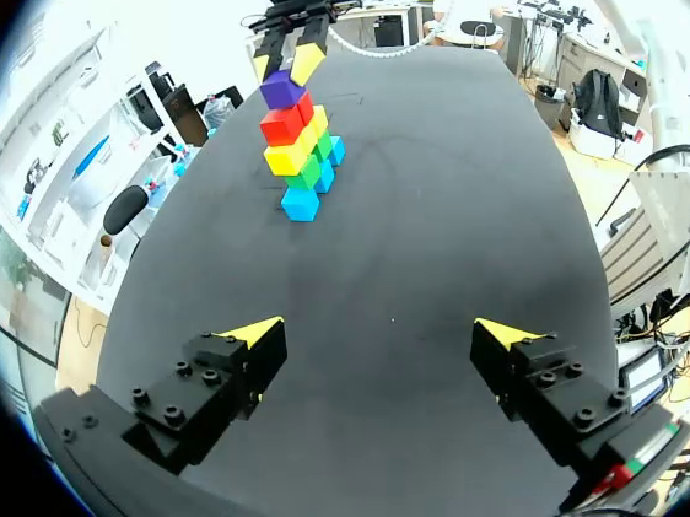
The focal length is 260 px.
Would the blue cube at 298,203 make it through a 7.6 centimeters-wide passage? Yes.
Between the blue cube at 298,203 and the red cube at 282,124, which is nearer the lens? The red cube.
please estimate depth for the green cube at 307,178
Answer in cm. Around 26.8 centimeters.
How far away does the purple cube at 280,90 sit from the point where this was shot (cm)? Around 20.3 centimeters.
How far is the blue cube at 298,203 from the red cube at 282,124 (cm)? Around 8.8 centimeters.
